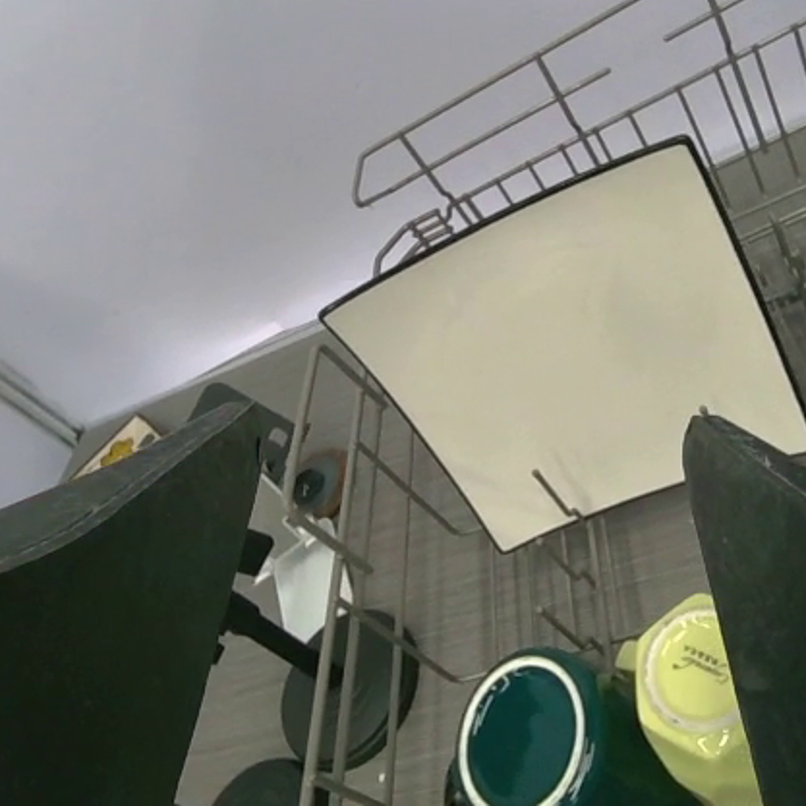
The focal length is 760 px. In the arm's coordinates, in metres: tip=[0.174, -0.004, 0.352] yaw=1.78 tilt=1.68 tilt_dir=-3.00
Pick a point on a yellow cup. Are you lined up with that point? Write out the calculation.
Yellow cup: pixel (696, 700)
Spot straight below the gripper: below the picture
Offset right in the picture ≈ -0.014 m
Offset up in the picture ≈ 0.018 m
Picture right, in the arm's axes = (cos(yaw), sin(yaw)) = (cos(1.78), sin(1.78)) = (-0.208, 0.978)
Picture up, in the arm's axes = (-sin(yaw), cos(yaw)) = (-0.978, -0.208)
Move = offset right × picture right + offset up × picture up = -0.014 × (-0.208, 0.978) + 0.018 × (-0.978, -0.208) = (-0.015, -0.017) m
Goal = tip + move = (0.174, -0.004) + (-0.015, -0.017) = (0.159, -0.021) m
Length of the move = √((-0.015)² + (-0.017)²) = 0.023 m
Lined up (within 0.02 m)? 0.023 ≥ 0.02, so no
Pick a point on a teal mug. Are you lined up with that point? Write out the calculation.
Teal mug: pixel (528, 739)
Spot straight below the gripper: below the picture
Offset right in the picture ≈ -0.098 m
Offset up in the picture ≈ 0.028 m
Picture right, in the arm's axes = (cos(yaw), sin(yaw)) = (cos(1.78), sin(1.78)) = (-0.208, 0.978)
Picture up, in the arm's axes = (-sin(yaw), cos(yaw)) = (-0.978, -0.208)
Move = offset right × picture right + offset up × picture up = -0.098 × (-0.208, 0.978) + 0.028 × (-0.978, -0.208) = (-0.007, -0.102) m
Goal = tip + move = (0.174, -0.004) + (-0.007, -0.102) = (0.167, -0.106) m
Length of the move = √((-0.007)² + (-0.102)²) = 0.102 m
Lined up (within 0.02 m)? 0.102 ≥ 0.02, so no
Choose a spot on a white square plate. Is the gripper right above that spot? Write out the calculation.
White square plate: pixel (565, 333)
Spot straight below the gripper: below the picture
Offset right in the picture ≈ -0.040 m
Offset up in the picture ≈ 0.212 m
Picture right, in the arm's axes = (cos(yaw), sin(yaw)) = (cos(1.78), sin(1.78)) = (-0.208, 0.978)
Picture up, in the arm's axes = (-sin(yaw), cos(yaw)) = (-0.978, -0.208)
Move = offset right × picture right + offset up × picture up = -0.040 × (-0.208, 0.978) + 0.212 × (-0.978, -0.208) = (-0.199, -0.083) m
Goal = tip + move = (0.174, -0.004) + (-0.199, -0.083) = (-0.025, -0.087) m
Length of the move = √((-0.199)² + (-0.083)²) = 0.216 m
Lined up (within 0.02 m)? 0.216 ≥ 0.02, so no
